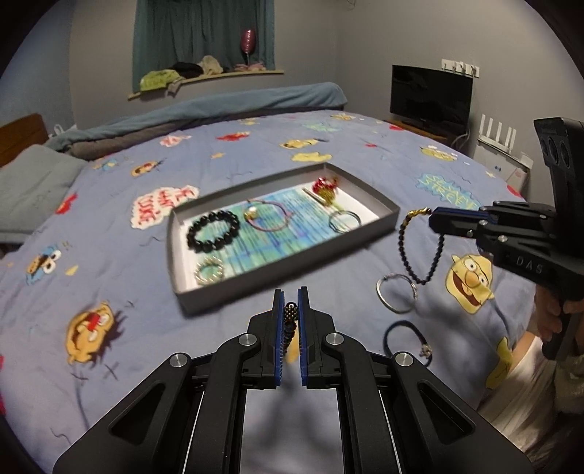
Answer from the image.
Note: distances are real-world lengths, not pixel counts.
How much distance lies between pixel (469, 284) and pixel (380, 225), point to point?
~14.8 centimeters

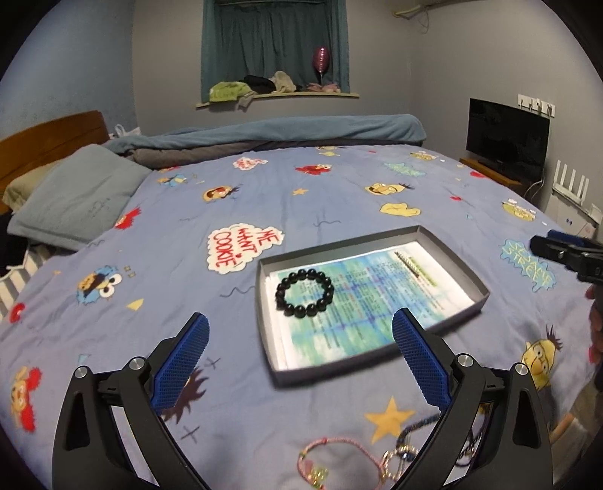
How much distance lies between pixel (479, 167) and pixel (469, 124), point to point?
~41.0 centimeters

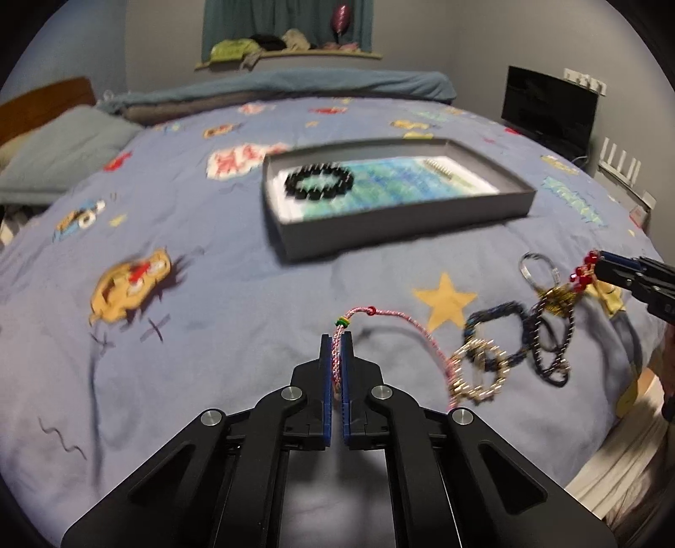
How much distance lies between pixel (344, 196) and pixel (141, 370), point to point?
~24.7 centimeters

